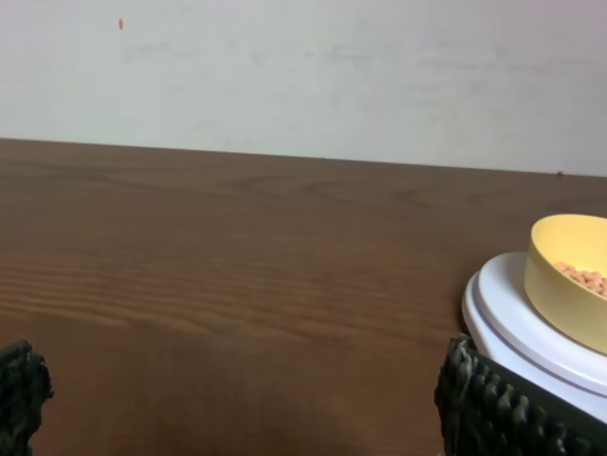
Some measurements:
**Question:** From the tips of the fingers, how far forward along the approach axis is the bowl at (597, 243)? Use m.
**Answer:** 0.214 m.

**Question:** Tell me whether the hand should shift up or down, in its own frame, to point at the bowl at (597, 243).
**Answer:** Down.

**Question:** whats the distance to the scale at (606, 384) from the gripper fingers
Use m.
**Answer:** 0.277 m.

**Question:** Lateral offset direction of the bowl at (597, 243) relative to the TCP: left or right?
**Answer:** Right.

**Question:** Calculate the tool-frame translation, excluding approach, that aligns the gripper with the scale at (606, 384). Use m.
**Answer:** Right 0.219 m / down 0.126 m.

